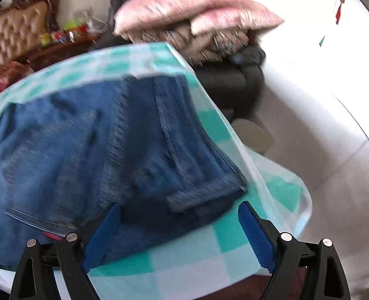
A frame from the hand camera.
quick check: the black chair at (231,76) or point (138,204) closer to cam?
(A) point (138,204) (B) the black chair at (231,76)
Answer:
(A) point (138,204)
quick check: point (85,185) or point (262,90) closer to cam?
(A) point (262,90) (B) point (85,185)
Answer:
(B) point (85,185)
quick check: point (292,55) or the pants at (57,155) closer to cam?
(A) point (292,55) (B) the pants at (57,155)
Answer:
(B) the pants at (57,155)
quick check: point (277,58) or point (148,287) closer to cam?
(A) point (148,287) (B) point (277,58)
Answer:
(A) point (148,287)
What's the distance between the black chair at (231,76) and the pants at (57,155)?
(A) 79 centimetres (B) 127 centimetres (C) 201 centimetres
Answer:
(A) 79 centimetres
